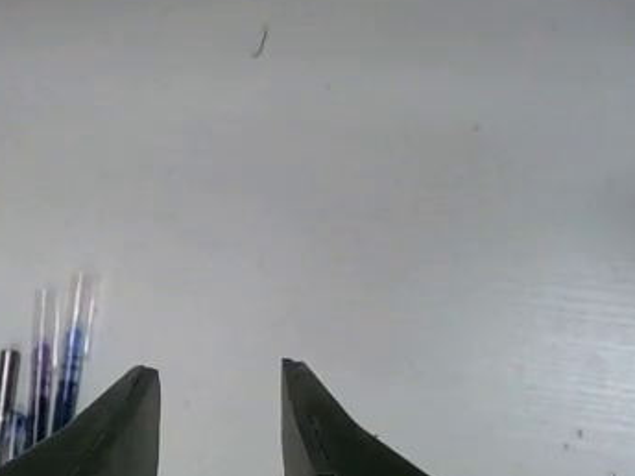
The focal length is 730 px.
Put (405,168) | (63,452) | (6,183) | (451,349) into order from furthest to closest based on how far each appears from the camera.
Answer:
1. (6,183)
2. (405,168)
3. (451,349)
4. (63,452)

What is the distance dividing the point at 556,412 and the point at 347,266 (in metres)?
0.106

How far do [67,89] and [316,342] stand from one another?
0.219 metres

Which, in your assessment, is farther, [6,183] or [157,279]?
[6,183]

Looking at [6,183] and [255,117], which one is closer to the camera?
[255,117]

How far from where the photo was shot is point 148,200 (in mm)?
377

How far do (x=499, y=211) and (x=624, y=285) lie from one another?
2.27 inches

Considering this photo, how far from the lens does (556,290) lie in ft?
0.995

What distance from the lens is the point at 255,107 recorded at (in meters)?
0.377

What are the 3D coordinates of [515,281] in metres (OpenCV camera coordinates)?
(0.081, 0.018, 0.309)

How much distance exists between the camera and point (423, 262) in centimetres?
32.3

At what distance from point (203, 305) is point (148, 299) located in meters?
0.031

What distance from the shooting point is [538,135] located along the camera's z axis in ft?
1.077

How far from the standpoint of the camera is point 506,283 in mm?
310

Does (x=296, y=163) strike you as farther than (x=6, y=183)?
No

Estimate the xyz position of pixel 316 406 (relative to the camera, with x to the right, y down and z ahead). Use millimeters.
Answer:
(0, 27, 115)

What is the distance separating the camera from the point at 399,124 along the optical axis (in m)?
0.350

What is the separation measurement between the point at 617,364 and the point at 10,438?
0.915 ft

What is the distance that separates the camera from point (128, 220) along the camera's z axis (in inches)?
14.81

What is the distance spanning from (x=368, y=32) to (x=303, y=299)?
5.47 inches

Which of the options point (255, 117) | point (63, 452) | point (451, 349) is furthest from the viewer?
point (255, 117)

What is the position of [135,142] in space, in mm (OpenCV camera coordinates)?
(-99, -51, 392)

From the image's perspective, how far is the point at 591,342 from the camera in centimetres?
29.3
